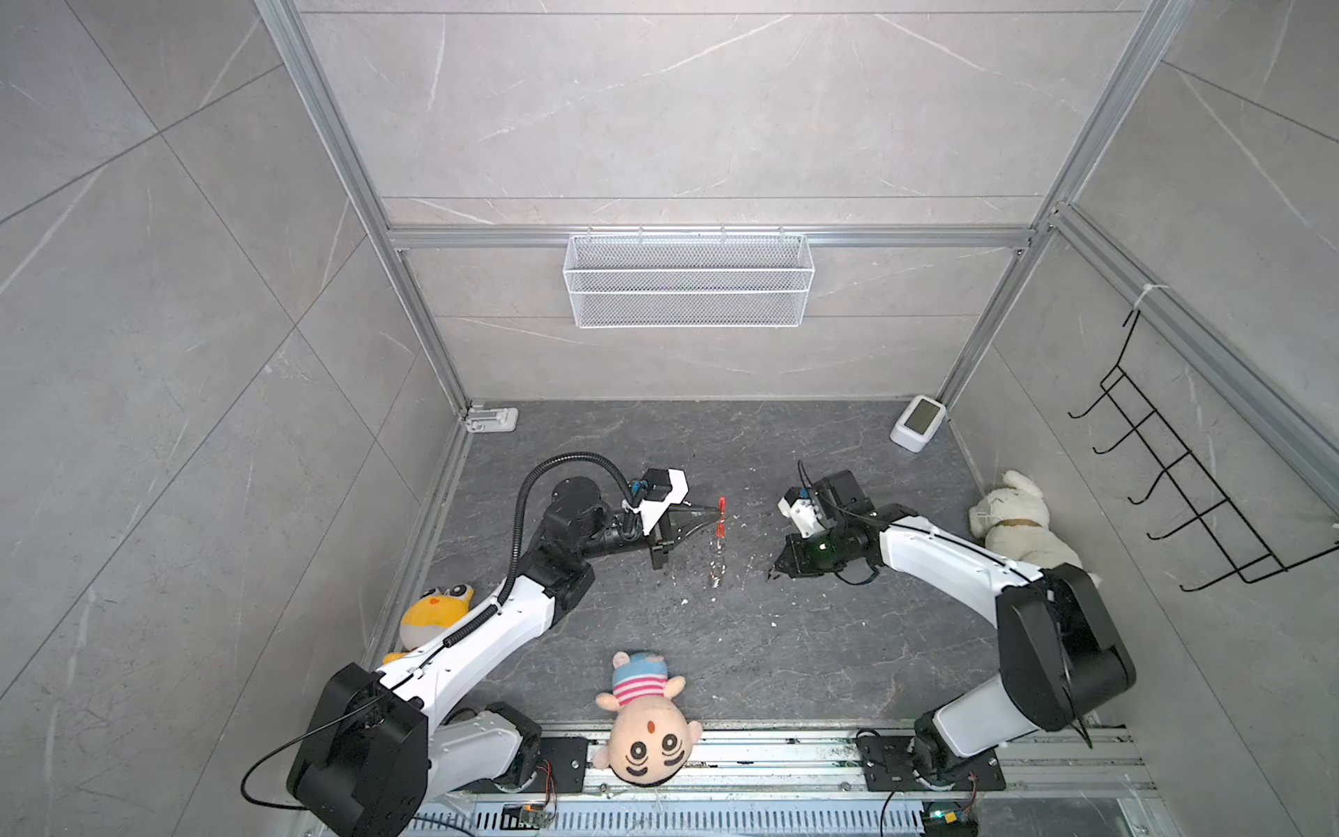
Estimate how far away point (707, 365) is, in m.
1.20
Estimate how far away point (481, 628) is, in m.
0.51
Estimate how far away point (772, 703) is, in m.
0.81
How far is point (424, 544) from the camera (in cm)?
101.3
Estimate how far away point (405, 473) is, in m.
1.03
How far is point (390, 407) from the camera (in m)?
0.99
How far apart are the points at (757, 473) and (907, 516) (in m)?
0.46
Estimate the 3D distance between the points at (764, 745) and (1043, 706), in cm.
43.9
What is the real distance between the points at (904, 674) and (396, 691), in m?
0.75
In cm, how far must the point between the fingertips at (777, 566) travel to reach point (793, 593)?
7.2
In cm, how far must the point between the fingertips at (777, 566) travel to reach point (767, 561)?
7.3
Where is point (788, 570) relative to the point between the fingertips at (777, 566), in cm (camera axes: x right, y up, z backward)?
0.0, 1.5, 9.2
